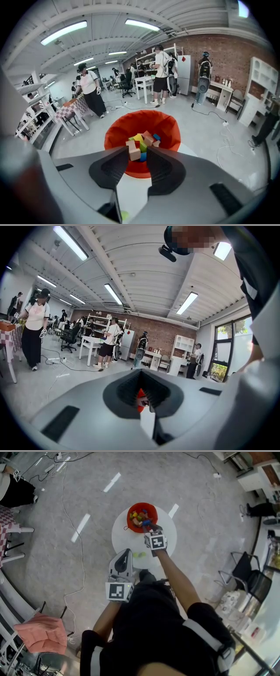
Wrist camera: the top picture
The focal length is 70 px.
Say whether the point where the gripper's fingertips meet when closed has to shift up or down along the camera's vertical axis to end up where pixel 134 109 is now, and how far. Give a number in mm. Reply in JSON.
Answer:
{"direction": "up", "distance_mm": 179}

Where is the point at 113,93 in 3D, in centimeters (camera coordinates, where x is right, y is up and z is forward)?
(-152.5, 121.0, 371.4)

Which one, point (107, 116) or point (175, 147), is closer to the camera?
point (175, 147)

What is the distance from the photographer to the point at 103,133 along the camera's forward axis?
1.27 m

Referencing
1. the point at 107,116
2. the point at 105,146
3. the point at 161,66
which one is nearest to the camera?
the point at 105,146

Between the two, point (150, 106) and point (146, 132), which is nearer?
point (146, 132)

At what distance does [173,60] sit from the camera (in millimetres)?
1131

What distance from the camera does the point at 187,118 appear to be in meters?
1.28

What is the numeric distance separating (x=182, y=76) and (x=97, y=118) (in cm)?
317.2

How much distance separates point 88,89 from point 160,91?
1821mm

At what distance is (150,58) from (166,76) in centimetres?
274.3

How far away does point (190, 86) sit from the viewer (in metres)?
2.07

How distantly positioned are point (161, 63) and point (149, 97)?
1297 mm

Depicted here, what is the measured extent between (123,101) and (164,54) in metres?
1.97

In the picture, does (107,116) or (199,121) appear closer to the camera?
(199,121)

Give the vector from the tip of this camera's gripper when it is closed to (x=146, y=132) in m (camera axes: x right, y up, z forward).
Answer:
(0.031, -0.019, 0.135)

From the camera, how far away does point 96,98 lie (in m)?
1.52

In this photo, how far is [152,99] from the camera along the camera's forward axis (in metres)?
2.25

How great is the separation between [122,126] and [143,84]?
5.736 feet

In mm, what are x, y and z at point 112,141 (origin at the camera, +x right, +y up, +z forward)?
(-69, -70, 153)

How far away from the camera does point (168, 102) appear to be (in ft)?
6.46

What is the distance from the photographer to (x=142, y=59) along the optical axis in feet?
11.00

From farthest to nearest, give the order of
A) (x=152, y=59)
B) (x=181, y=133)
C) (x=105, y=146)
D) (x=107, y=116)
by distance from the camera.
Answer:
(x=152, y=59), (x=107, y=116), (x=181, y=133), (x=105, y=146)

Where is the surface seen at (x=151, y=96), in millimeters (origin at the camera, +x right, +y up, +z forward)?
(482, 638, 2451)

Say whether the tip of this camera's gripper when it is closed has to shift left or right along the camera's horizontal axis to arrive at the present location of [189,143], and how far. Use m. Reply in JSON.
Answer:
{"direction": "right", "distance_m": 0.802}

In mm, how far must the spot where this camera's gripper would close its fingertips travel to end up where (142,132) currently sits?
148

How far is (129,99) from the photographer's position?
2551 millimetres
